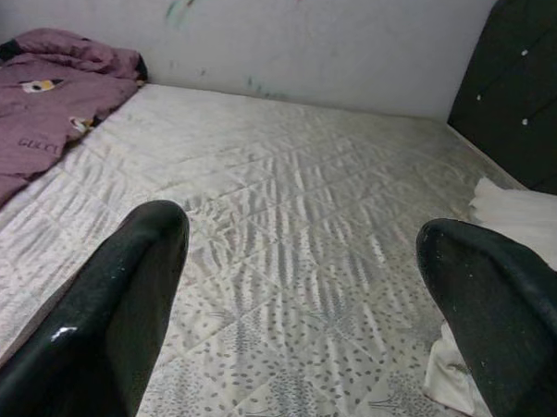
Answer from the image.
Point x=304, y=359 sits 52.3 cm from the camera.
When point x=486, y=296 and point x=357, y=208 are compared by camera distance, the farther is point x=357, y=208.
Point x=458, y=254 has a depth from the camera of 8.3 cm.
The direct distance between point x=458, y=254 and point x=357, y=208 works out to 81.3 cm.
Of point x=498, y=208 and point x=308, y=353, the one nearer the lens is point x=308, y=353.
